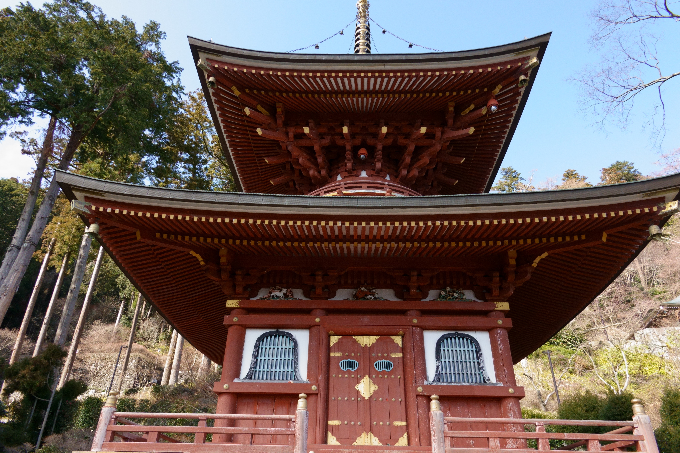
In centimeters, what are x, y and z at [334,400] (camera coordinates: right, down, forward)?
(-9, 307, 727)

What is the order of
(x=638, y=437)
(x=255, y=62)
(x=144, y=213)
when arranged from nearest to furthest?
(x=638, y=437) → (x=144, y=213) → (x=255, y=62)

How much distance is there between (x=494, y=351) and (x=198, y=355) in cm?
3100

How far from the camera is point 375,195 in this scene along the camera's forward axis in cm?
953

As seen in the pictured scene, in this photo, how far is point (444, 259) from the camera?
7953 mm

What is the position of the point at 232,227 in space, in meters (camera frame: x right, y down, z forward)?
(-1.83, 0.02, 7.04)

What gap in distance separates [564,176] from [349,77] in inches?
1567

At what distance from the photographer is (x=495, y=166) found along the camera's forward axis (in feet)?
37.5

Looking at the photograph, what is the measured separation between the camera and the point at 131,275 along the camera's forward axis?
26.8ft

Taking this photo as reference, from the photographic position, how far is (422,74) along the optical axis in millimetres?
8906

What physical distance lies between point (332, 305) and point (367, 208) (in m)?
2.34

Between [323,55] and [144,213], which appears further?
[323,55]

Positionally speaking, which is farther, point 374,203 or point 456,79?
point 456,79

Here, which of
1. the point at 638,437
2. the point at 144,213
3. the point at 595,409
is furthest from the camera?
the point at 595,409

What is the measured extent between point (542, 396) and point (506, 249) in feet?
75.9

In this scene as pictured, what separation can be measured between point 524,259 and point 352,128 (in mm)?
4818

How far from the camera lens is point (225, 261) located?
306 inches

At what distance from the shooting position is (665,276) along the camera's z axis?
90.1 ft

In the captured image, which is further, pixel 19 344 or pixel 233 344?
pixel 19 344

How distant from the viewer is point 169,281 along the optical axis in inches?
351

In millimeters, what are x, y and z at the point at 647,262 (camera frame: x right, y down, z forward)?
(22871, 2670, 30703)

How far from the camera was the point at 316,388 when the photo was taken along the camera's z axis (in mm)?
7121

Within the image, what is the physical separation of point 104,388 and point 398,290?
3049 cm
